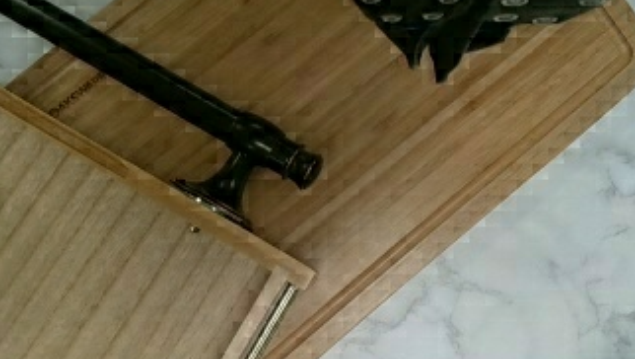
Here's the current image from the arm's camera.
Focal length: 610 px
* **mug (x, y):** Not in the image
* **distance camera to the long black bar handle at (x=113, y=56):** 368 mm
* **the bamboo cutting board at (x=478, y=141) range from camera:** 433 mm
* **pixel (x=245, y=172) distance to camera:** 357 mm
